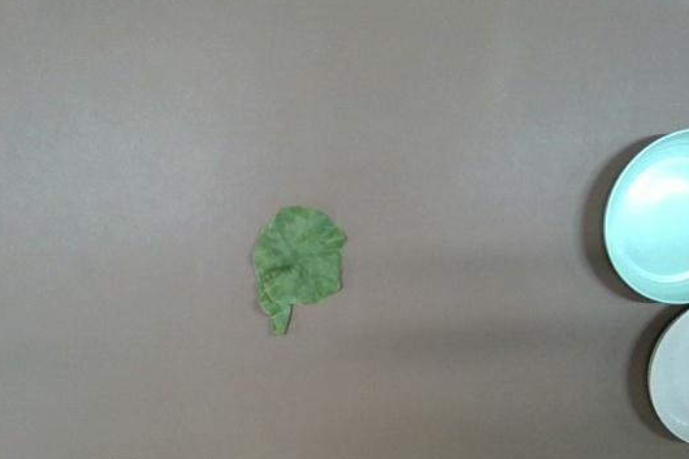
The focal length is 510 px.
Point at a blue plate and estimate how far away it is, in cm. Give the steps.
Location: (668, 222)
Edge pixels: (668, 135), (668, 302)
Size in pixels = 302 - 135 = 167 px
Physical size ~ 19.1 cm
Distance = focal length * physical size / size in pixels = 510 * 19.1 / 167 = 58.3 cm
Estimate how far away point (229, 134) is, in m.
0.56
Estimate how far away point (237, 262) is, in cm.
58.4
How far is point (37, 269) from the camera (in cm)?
57.7
